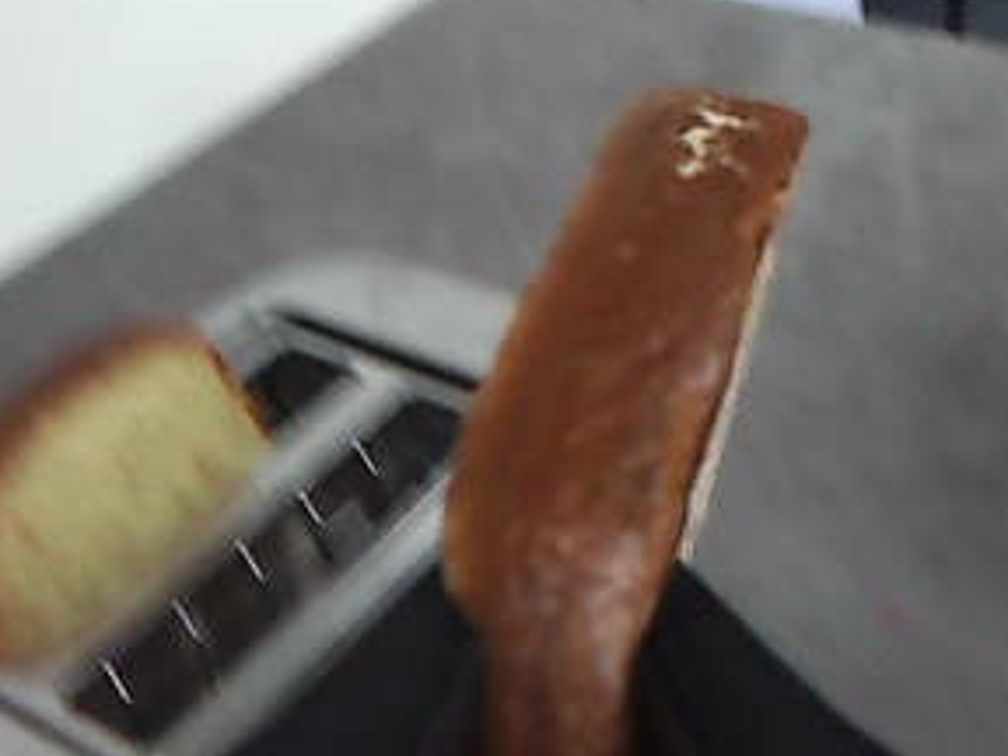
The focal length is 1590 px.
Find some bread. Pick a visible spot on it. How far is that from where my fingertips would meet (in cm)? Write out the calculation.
Where the fingertips would meet: at (554, 578), depth ≈ 13.3 cm
Bread: at (82, 498), depth ≈ 43.9 cm
Forward = object depth − fingertip depth = 43.9 − 13.3 = 30.6 cm
Right of the fingertips ≈ -13.0 cm
Down from the fingertips ≈ 4.0 cm
Straight-line distance = √(forward² + right² + down²) = √(30.6² + (-13.0)² + 4.0²) = 33.5 cm
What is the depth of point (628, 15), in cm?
110.1
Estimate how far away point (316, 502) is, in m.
0.466
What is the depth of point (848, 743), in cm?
9.4
